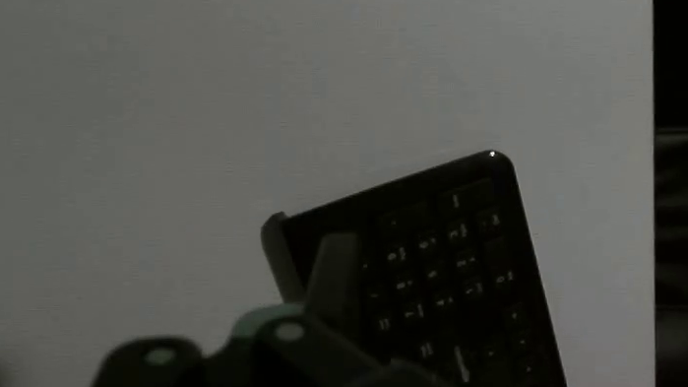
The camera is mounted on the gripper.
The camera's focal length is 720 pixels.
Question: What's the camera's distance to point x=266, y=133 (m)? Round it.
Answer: around 0.41 m

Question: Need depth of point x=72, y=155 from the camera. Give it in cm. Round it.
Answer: around 41 cm

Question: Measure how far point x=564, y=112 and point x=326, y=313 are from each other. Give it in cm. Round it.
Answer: around 34 cm

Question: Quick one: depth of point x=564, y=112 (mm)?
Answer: around 426 mm

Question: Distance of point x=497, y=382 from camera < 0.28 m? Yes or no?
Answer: no

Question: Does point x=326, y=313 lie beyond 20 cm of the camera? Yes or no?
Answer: no

